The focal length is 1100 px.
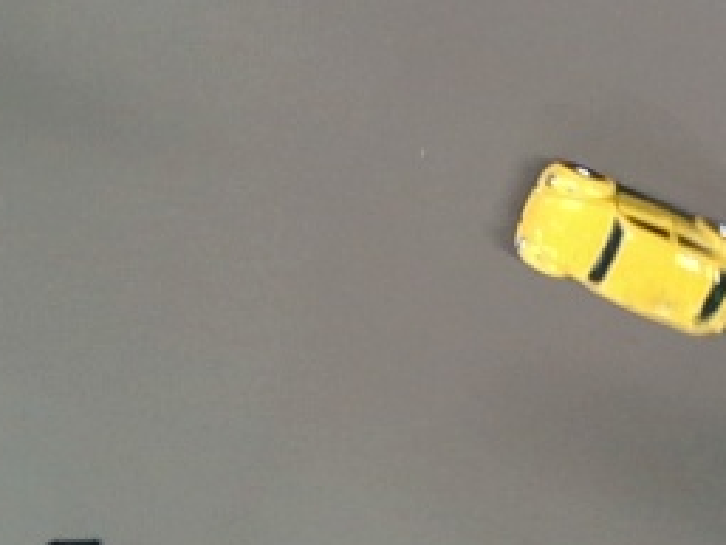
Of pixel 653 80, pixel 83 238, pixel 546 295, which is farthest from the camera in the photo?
pixel 83 238

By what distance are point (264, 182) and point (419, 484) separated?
0.534 feet

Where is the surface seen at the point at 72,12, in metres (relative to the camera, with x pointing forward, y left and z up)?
(0.486, 0.125, 0.114)

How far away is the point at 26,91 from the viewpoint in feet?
1.649

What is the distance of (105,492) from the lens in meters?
0.568

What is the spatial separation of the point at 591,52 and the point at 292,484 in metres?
0.253

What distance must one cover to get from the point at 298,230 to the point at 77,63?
0.121 m

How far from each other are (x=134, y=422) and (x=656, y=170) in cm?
27.6

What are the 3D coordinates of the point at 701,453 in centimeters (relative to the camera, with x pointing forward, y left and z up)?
(50.2, -15.8, -8.4)

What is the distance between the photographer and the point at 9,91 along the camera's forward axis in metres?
0.504

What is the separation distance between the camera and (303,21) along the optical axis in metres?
0.468

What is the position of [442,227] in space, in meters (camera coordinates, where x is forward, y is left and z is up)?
(0.489, -0.036, 0.021)

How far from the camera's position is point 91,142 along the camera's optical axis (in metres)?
0.506

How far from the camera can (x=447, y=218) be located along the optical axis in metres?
0.487

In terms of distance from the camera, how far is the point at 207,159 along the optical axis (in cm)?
49.8

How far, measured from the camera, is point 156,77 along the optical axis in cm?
48.9

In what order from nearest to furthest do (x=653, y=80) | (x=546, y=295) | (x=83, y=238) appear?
1. (x=653, y=80)
2. (x=546, y=295)
3. (x=83, y=238)

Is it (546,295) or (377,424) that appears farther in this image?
(377,424)

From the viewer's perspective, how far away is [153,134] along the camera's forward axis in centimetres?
49.9

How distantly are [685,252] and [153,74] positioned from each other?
9.52 inches

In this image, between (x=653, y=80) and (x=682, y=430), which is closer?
(x=653, y=80)

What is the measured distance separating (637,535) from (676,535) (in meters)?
0.019
